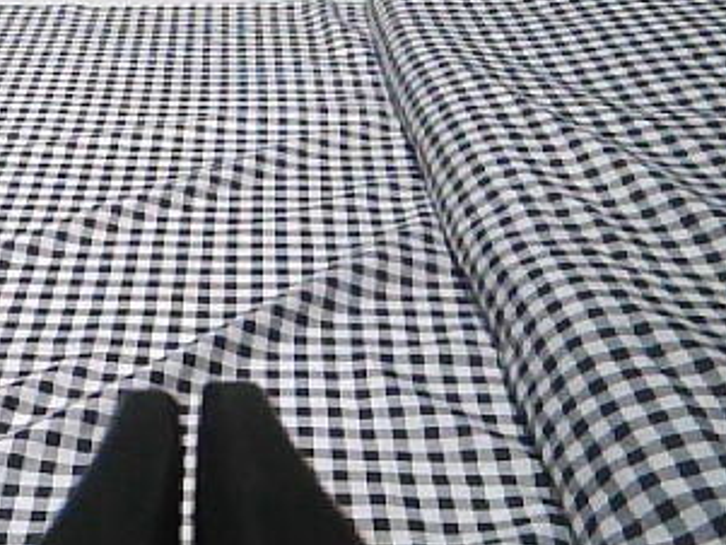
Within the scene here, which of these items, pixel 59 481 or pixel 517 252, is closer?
pixel 59 481

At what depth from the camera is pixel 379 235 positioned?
1019 millimetres

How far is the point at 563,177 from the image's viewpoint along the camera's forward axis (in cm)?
96.0

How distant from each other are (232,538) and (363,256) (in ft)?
2.916

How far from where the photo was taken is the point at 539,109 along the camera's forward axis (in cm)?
105.7

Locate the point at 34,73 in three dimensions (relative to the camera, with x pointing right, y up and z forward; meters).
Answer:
(-0.365, 0.222, 1.291)

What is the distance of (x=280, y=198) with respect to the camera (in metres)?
1.067

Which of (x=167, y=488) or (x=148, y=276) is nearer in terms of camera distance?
(x=167, y=488)

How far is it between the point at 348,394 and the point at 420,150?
0.326m

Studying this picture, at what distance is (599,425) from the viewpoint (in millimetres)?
728

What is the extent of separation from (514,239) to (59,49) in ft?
2.286

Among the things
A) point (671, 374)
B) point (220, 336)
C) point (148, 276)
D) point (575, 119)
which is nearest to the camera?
point (671, 374)

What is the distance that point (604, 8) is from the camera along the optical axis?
1270 millimetres

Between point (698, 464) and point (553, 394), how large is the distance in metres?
0.115

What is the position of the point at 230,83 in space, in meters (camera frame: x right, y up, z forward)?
(-0.142, 0.206, 1.283)

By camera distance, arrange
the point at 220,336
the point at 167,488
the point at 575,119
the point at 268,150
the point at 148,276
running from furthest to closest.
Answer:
the point at 268,150, the point at 575,119, the point at 148,276, the point at 220,336, the point at 167,488

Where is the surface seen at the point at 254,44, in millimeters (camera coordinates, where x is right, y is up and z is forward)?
(-124, 266, 1376)

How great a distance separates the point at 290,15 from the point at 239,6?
69 mm

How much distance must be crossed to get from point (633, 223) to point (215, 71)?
22.42 inches

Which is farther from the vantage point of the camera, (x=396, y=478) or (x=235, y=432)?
(x=396, y=478)

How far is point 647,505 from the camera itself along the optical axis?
672 mm

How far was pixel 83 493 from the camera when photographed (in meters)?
0.092

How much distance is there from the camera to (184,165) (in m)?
1.111
